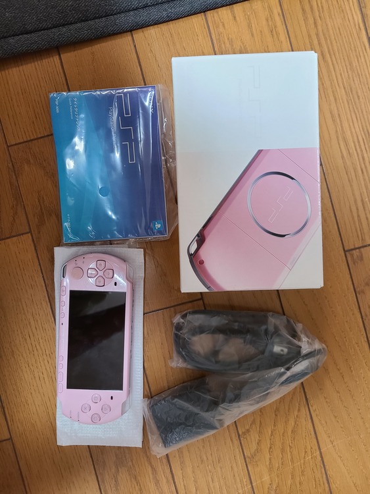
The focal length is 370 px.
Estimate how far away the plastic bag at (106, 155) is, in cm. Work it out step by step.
Edges: (115, 88), (115, 240)
Real size ~ 15.1 cm
Apparent size = 240 - 88 = 152 px
Distance from the camera = focal length * real size / apparent size = 370 * 15.1 / 152 = 36.8 cm
